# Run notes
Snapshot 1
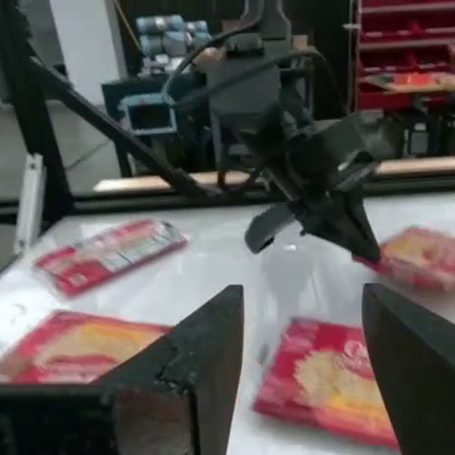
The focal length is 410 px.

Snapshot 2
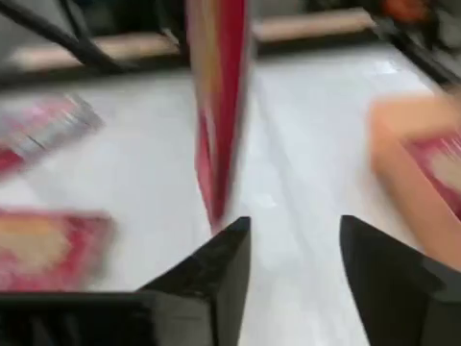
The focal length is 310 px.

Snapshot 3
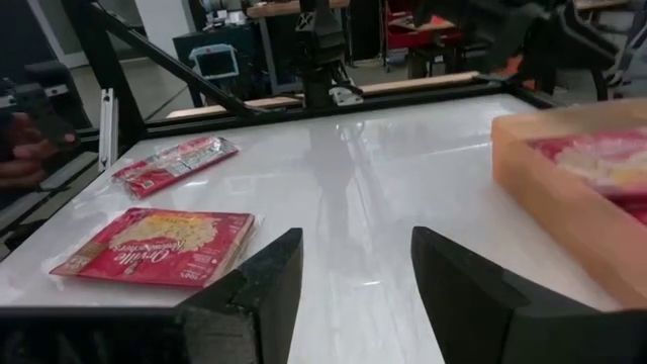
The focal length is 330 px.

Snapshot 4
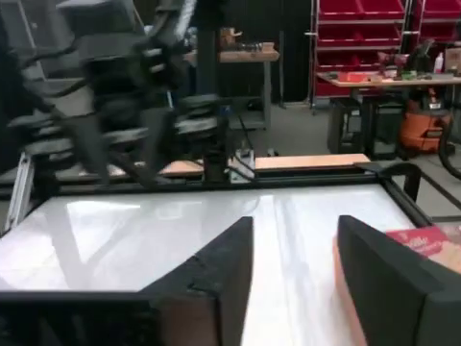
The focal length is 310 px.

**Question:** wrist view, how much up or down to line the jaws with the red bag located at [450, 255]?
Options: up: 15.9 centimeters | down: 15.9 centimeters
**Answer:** down: 15.9 centimeters

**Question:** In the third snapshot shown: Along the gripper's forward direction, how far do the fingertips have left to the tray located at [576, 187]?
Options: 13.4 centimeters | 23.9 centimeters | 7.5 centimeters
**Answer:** 13.4 centimeters

